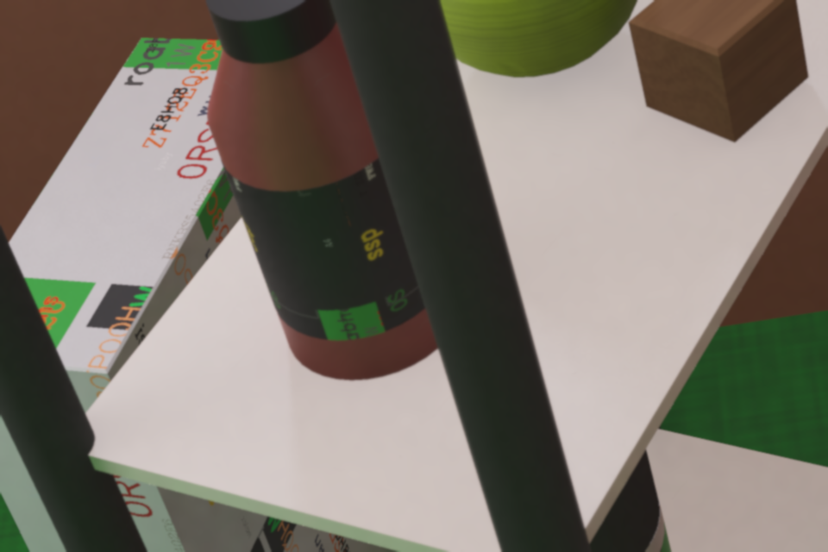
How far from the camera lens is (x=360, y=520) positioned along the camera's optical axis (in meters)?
0.613

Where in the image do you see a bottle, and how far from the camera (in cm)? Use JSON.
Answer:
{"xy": [314, 191], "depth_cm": 60.8}

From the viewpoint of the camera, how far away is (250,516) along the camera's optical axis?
841mm

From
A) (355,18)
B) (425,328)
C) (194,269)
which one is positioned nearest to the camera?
(355,18)

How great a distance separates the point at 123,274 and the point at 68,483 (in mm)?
137

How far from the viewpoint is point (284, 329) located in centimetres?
65.9

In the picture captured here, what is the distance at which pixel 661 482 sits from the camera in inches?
37.33

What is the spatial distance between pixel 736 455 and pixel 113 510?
0.348 metres

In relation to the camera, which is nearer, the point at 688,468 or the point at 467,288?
the point at 467,288

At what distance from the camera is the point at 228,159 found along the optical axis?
2.013 ft

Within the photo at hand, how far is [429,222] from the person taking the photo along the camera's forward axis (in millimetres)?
498

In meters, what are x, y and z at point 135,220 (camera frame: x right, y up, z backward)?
(-0.090, 0.018, -0.799)

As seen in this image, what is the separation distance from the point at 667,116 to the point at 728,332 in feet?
1.042

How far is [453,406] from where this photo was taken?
63.6 centimetres

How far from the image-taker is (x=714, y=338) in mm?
1008

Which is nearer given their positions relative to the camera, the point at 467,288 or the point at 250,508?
the point at 467,288

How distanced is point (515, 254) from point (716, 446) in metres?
0.303

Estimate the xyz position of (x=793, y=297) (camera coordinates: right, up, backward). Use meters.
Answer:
(0.227, -0.013, -1.475)
